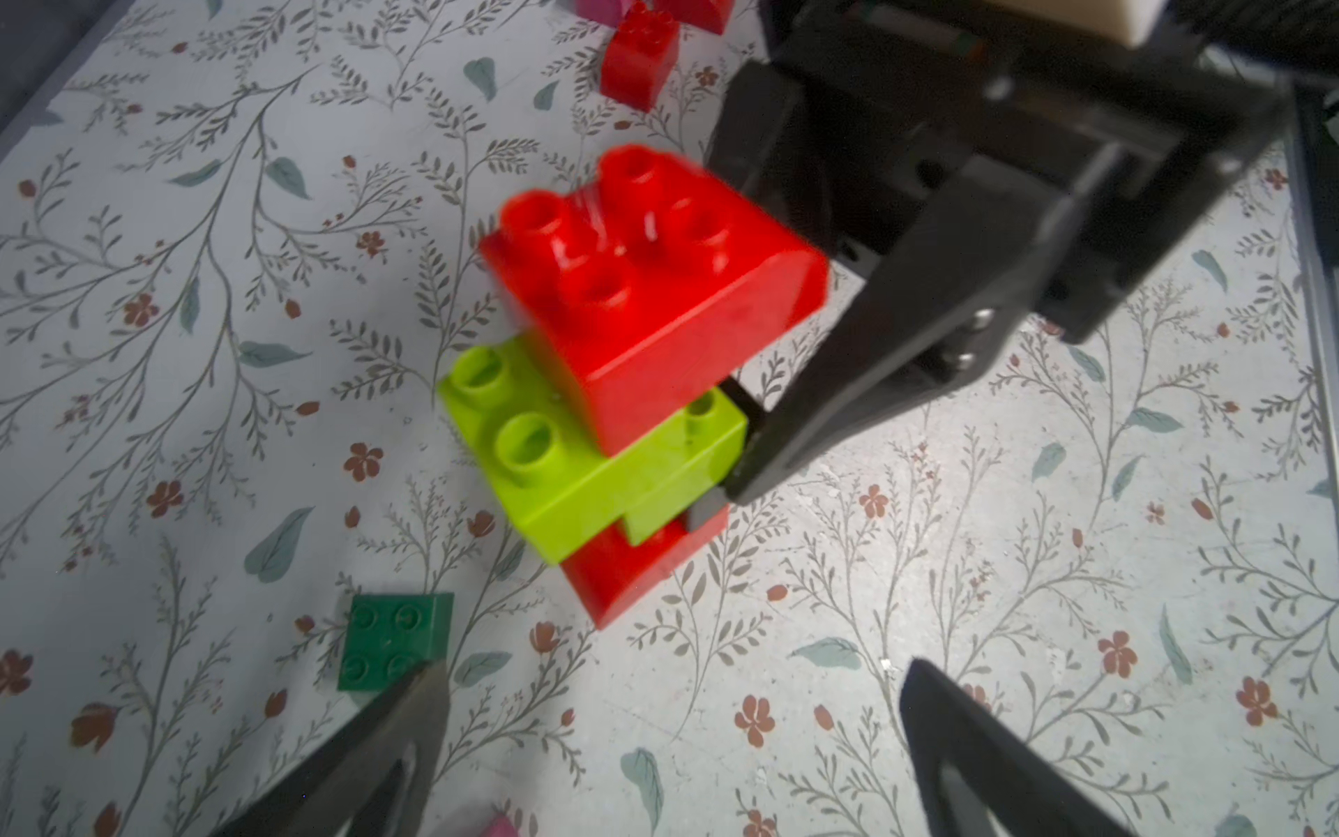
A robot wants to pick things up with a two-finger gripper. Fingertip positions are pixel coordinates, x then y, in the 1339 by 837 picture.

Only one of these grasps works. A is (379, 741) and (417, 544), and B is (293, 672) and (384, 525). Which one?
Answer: A

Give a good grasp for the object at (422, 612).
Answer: [[397, 557], [414, 706]]

